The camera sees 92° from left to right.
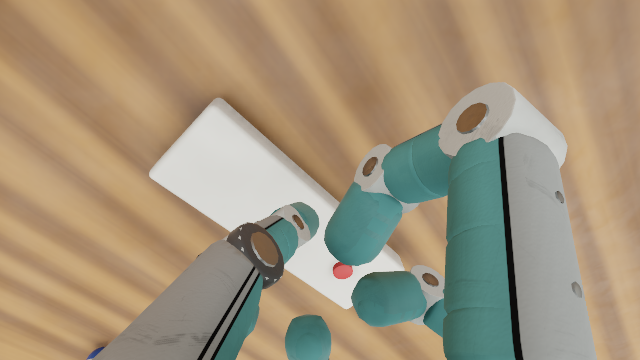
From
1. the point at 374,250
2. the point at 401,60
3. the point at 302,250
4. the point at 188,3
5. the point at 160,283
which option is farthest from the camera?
the point at 160,283

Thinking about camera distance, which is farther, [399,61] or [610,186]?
[610,186]

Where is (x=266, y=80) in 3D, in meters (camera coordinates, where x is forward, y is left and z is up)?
(0.193, 0.033, 0.062)

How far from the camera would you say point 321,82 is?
19.6cm

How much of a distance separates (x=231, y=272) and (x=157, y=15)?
0.553 feet

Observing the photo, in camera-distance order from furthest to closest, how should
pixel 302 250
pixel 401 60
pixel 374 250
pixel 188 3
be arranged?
1. pixel 302 250
2. pixel 401 60
3. pixel 188 3
4. pixel 374 250

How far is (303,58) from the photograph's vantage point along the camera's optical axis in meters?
0.188

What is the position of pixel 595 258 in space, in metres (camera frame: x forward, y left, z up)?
(0.298, -0.266, -0.076)

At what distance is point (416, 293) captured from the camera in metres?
0.111

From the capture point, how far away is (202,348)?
48 mm

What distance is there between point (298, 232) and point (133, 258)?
8.43 inches

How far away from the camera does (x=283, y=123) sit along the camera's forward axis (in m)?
0.208

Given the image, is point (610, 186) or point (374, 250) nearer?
point (374, 250)

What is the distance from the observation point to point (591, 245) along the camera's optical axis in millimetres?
289

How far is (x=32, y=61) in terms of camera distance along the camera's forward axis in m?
0.178

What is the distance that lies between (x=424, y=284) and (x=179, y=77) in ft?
0.580

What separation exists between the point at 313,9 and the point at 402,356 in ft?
1.216

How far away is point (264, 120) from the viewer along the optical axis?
20.6 centimetres

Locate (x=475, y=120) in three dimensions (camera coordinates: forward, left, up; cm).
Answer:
(6.2, -3.1, 1.2)

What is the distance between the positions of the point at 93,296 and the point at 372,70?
1.001 feet

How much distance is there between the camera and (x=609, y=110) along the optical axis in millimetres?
220

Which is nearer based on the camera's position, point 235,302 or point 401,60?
point 235,302

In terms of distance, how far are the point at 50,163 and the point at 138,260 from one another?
0.098 m
